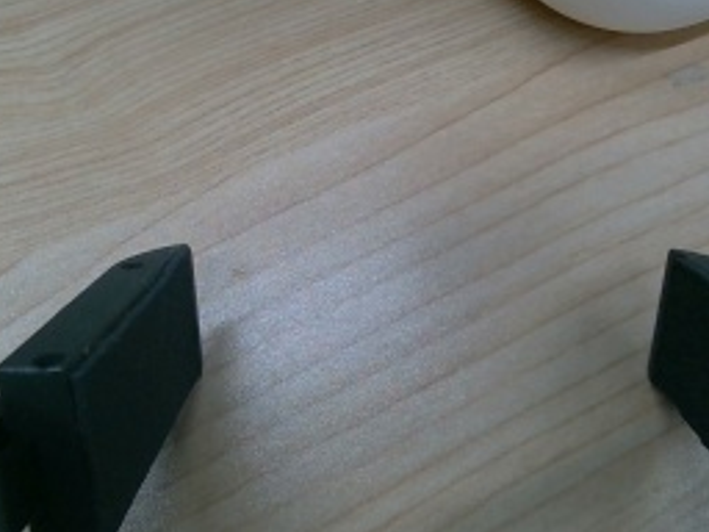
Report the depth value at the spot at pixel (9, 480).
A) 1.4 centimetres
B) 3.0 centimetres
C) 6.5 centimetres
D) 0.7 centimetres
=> C) 6.5 centimetres
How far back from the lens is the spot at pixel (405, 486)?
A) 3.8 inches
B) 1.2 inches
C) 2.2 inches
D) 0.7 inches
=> A) 3.8 inches
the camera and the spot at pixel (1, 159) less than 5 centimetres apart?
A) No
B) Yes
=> A) No
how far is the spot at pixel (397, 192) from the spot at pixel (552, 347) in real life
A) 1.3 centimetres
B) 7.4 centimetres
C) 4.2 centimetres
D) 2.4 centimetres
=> C) 4.2 centimetres
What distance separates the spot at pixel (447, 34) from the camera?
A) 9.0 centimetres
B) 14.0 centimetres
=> B) 14.0 centimetres
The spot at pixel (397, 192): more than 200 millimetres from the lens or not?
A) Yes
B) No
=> B) No
